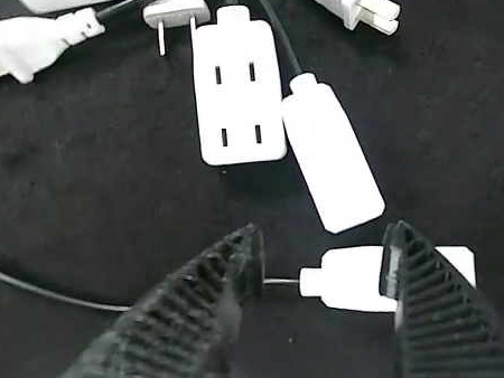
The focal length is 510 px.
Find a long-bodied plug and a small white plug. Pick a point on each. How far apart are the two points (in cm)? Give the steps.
Long-bodied plug: pixel (174, 11), depth: about 19.0 cm
Small white plug: pixel (24, 45), depth: about 18.2 cm
Gap across the image: about 5.4 cm
Depth gap = 19.0 - 18.2 = 0.8 cm
Total distance = sqrt(gap across the image^2 + depth gap^2) = sqrt(5.4^2 + 0.8^2) = 5.5 cm
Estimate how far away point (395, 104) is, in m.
0.194
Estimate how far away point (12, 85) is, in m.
0.198
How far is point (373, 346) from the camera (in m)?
0.185
